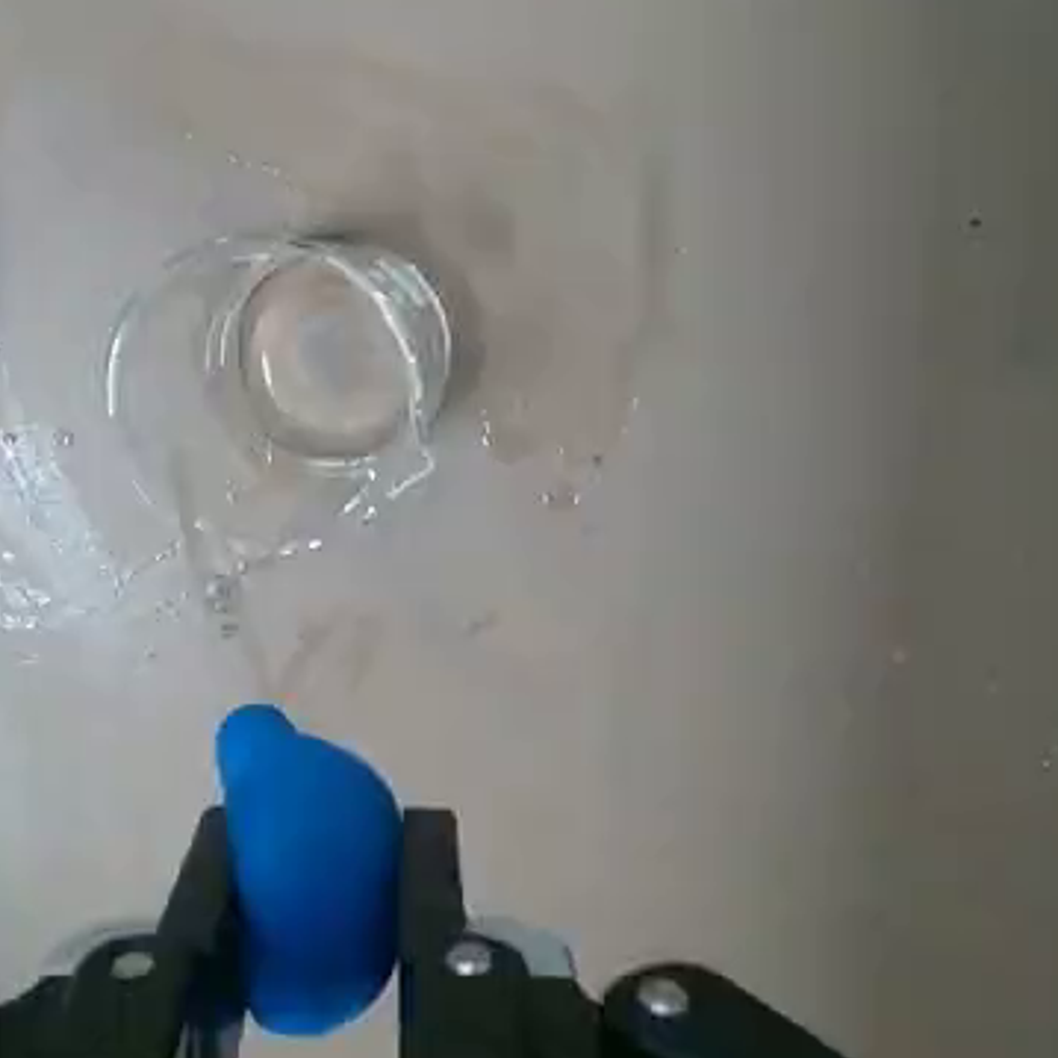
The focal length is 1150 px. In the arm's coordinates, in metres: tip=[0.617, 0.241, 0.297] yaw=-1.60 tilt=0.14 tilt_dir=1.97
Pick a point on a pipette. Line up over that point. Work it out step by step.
Pipette: at (307, 867)
Spot straight below the gripper: (333, 861)
Error right in the picture ≈ 0.002 m
Error up in the picture ≈ 0.012 m
Picture right, in the arm's axes = (cos(yaw), sin(yaw)) = (cos(-1.60), sin(-1.60)) = (-0.029, -1.000)
Picture up, in the arm's axes = (-sin(yaw), cos(yaw)) = (1.000, -0.029)
Move = error right * picture right + error up * picture up = 0.002 * (-0.029, -1.000) + 0.012 * (1.000, -0.029) = (0.012, -0.002) m
Target = tip + move = (0.617, 0.241) + (0.012, -0.002) = (0.629, 0.239) m
Distance to move = sqrt(0.012^2 + (-0.002)^2) = 0.012 m
Lined up before the move (within 0.02 m)? 0.012 < 0.02, so yes
